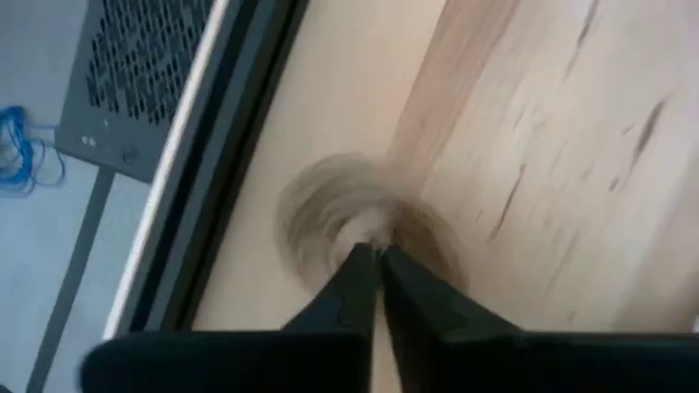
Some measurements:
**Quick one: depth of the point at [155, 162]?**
39.0 cm

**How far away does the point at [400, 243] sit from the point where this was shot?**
12.5 cm

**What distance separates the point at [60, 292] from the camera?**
120.5 cm

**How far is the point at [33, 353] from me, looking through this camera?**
123.6 cm

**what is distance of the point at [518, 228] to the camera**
11.6 cm

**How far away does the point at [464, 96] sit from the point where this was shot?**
12.1 cm

